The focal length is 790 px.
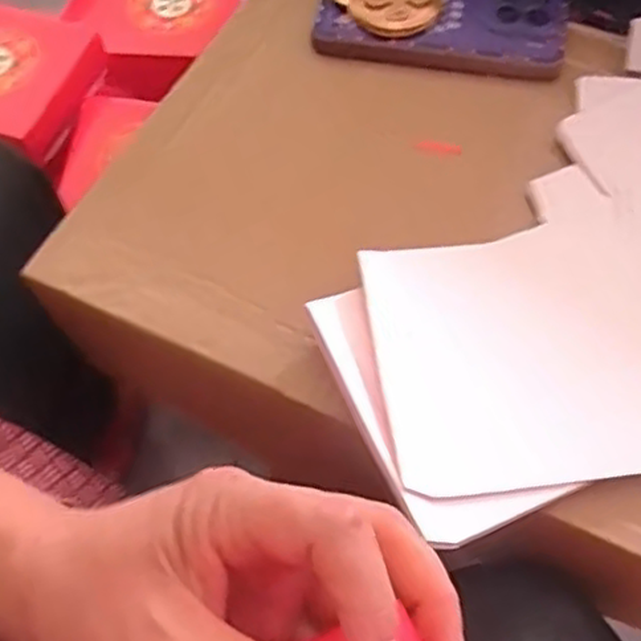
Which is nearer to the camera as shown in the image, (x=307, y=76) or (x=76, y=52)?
(x=307, y=76)

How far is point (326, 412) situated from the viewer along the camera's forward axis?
0.364m

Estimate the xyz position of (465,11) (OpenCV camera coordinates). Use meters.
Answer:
(0.089, -0.190, 0.479)

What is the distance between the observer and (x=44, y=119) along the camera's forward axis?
0.630m

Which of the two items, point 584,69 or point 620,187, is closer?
point 620,187

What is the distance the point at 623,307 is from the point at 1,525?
294 mm

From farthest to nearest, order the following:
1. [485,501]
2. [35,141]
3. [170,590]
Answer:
[35,141], [485,501], [170,590]

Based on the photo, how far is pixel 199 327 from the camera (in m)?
0.392

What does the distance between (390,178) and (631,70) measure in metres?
0.159

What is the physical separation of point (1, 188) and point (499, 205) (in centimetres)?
27.2

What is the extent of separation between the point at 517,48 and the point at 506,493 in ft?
0.906

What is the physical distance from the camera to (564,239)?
0.404 m

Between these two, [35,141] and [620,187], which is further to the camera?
[35,141]

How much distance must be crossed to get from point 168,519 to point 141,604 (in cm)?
2.3

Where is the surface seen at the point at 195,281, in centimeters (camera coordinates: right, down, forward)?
(-6.4, -2.0, 40.5)

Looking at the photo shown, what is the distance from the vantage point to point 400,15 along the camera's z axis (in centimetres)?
48.0

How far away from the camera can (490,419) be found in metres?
0.350

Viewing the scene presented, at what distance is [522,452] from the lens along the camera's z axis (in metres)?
0.342

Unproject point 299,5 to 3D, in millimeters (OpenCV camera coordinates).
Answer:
(-13, -201, 502)

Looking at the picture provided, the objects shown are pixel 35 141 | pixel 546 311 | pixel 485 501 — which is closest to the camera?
pixel 485 501

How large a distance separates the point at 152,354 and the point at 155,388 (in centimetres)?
3.1

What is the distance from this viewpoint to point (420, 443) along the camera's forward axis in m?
0.336

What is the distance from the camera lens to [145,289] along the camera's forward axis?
40.5cm
